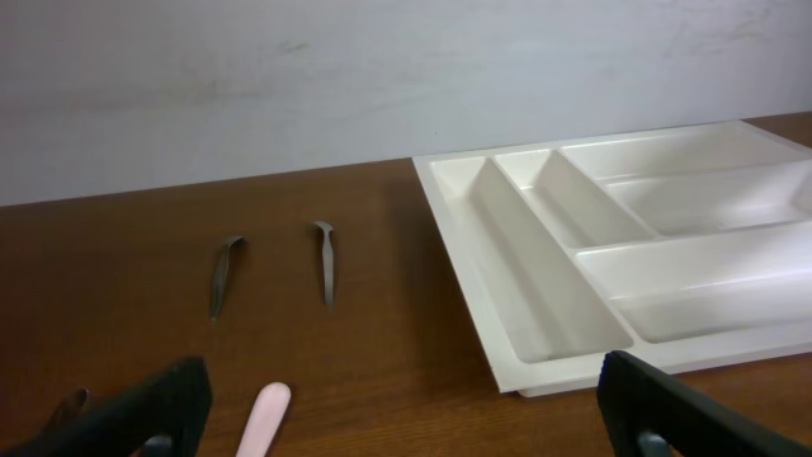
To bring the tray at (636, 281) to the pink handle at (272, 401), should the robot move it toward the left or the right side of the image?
Left

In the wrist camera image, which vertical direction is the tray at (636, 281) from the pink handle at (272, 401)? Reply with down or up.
Up

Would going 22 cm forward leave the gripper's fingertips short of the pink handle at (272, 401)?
No

